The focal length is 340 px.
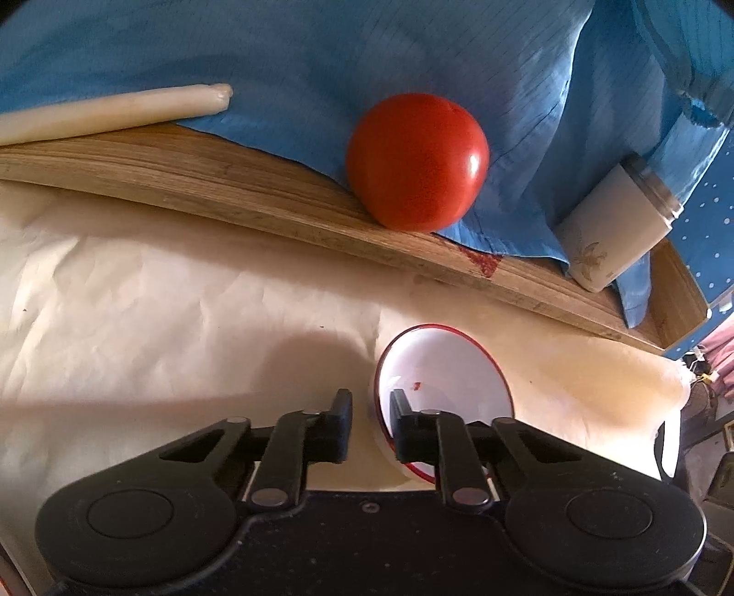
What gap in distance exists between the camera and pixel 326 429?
10.2 cm

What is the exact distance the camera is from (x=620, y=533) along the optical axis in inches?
1.52

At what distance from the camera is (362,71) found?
5.84 inches

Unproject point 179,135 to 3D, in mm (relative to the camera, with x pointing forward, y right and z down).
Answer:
(146, -104, -98)

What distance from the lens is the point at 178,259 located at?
172 millimetres

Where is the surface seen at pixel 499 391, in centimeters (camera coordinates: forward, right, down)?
(17.9, 7.2, 4.3)

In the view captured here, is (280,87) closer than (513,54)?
No

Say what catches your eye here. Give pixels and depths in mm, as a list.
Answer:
- board (230, 184): 144 mm
- blue cloth (367, 55): 140 mm
- tomato (418, 161): 137 mm

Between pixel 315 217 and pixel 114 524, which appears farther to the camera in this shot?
pixel 315 217

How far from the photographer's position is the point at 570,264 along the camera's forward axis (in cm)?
23.0

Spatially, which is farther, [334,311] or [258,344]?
[334,311]

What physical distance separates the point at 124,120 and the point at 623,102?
1.021 feet

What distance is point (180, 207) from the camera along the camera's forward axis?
13.8cm

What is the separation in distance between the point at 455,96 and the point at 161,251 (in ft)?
0.60

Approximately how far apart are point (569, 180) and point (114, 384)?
319 millimetres

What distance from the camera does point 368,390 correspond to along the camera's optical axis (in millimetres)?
188

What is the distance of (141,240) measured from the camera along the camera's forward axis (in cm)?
16.5

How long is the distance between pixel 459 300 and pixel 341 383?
107 mm
